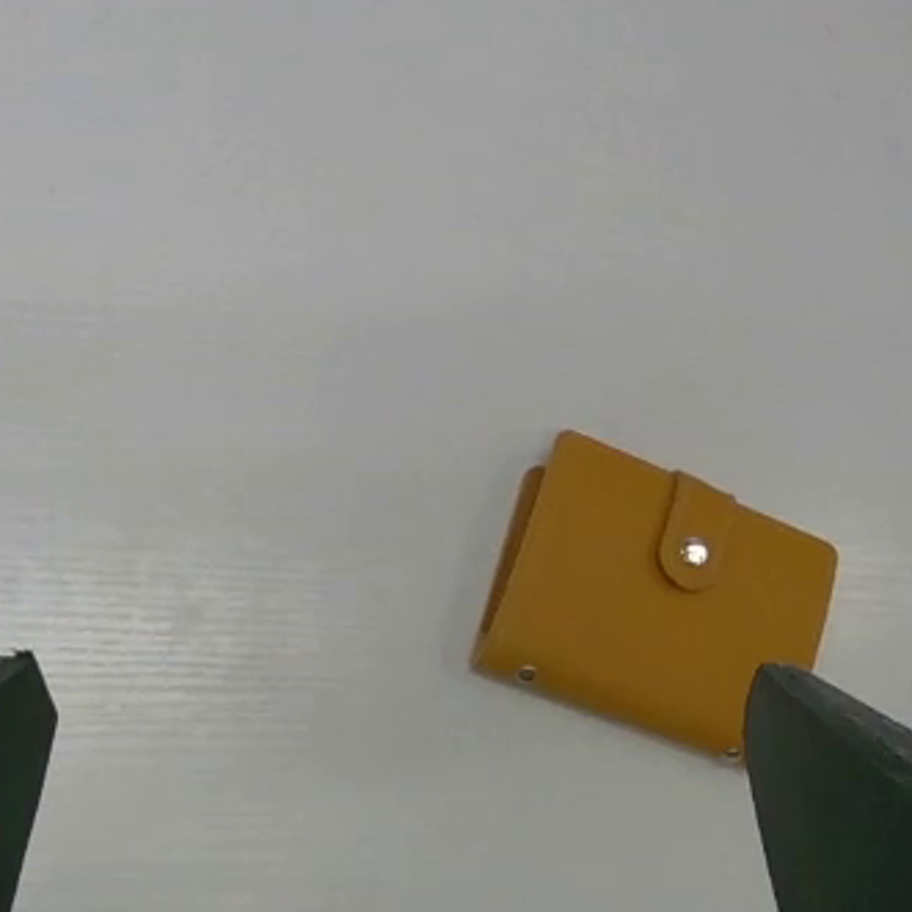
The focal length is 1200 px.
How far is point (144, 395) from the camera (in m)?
0.360
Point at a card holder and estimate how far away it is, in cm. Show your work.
Pixel: (659, 585)
Opposite edges: (506, 544), (815, 654)
Size in pixels = √((815 - 506)² + (654 - 544)²) = 328 px
Physical size ≈ 10.6 cm
Depth = focal length × physical size / size in pixels = 1200 × 10.6 / 328 = 38.8 cm
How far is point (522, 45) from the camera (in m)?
0.420
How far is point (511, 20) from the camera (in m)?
0.421
